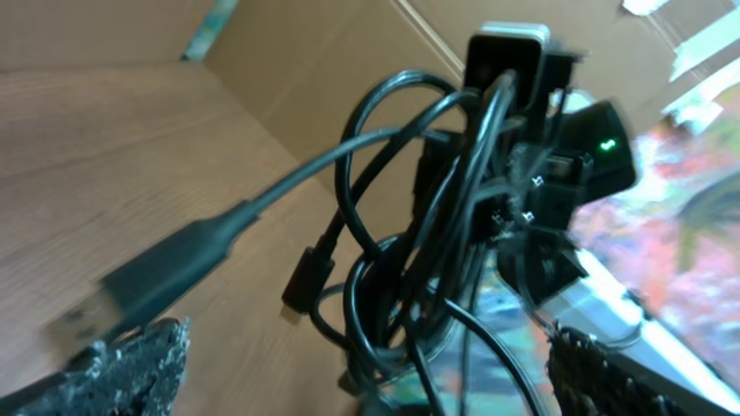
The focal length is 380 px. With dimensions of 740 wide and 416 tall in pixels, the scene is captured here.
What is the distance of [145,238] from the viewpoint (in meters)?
0.539

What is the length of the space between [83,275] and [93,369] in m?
0.492

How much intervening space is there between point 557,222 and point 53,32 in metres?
0.734

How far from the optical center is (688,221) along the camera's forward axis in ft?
2.665

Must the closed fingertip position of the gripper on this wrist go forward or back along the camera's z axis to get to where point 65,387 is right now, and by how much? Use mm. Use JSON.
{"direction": "back", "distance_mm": 35}

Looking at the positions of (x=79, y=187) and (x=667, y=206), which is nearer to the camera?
(x=79, y=187)

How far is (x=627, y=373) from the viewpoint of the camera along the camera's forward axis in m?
0.069

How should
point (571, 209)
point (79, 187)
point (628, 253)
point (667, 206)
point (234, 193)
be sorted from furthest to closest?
point (628, 253) → point (667, 206) → point (234, 193) → point (79, 187) → point (571, 209)

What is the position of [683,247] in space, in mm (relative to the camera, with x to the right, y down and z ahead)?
(705, 89, 838)

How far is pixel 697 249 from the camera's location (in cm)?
83.1

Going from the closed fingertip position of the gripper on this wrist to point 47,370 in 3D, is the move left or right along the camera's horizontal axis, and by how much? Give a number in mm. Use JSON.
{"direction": "left", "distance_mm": 326}

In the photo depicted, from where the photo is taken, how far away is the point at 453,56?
0.787 m

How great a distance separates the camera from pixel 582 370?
0.082 meters

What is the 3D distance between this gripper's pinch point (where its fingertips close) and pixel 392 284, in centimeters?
4.0

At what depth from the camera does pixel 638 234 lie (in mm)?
850

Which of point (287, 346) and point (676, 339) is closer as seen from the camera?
point (676, 339)

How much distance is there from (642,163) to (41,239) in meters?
1.037

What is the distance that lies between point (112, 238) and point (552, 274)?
1.762ft

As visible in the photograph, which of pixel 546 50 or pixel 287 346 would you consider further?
pixel 287 346

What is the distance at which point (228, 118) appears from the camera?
871mm

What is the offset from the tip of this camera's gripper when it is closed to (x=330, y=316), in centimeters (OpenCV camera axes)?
(-7.6, 16.8, 61.0)

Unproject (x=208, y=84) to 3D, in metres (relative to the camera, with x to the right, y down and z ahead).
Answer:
(-0.391, -0.297, 0.899)

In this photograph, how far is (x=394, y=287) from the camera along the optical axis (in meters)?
0.134

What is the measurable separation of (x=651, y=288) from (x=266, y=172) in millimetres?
950

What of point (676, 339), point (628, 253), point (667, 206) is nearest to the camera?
point (676, 339)

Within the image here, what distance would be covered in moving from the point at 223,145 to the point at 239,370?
1.553 ft

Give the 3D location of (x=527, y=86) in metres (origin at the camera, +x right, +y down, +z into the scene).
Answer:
(0.090, -0.071, 0.215)
